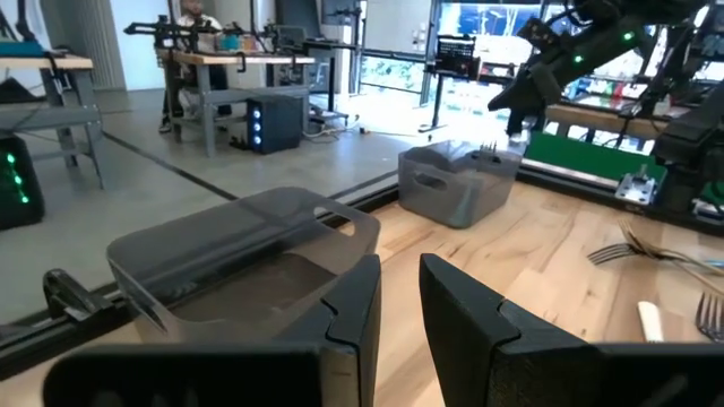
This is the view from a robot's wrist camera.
* **the white handle along-axis distance ahead of gripper:** 22.1 centimeters
* **TCP aim correction toward the white handle:** right 28.4 centimeters, then down 17.9 centimeters
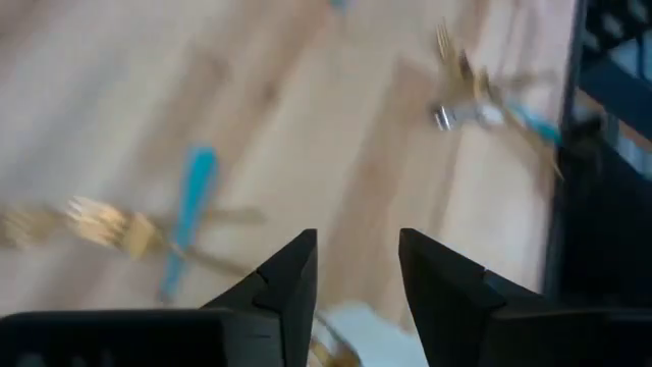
* **the turquoise handle at column 202, row 159 along-axis distance ahead of gripper:** 15.2 centimeters
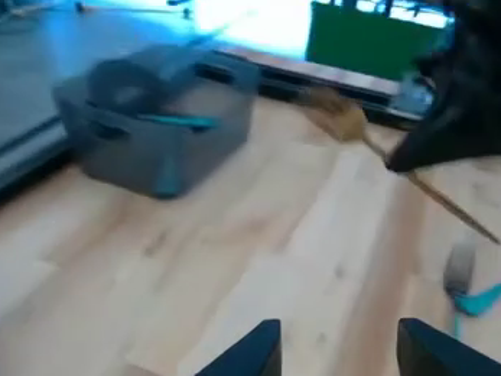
* **the dark grey bin at column 153, row 158 along-axis distance ahead of gripper:** 33.0 centimeters
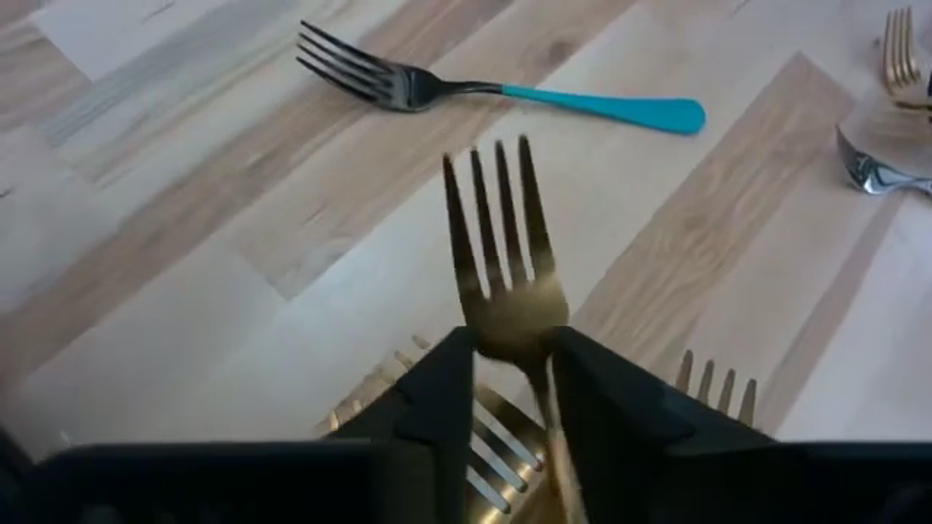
* **the handle at column 674, row 115 along-axis distance ahead of gripper:** 16.7 centimeters
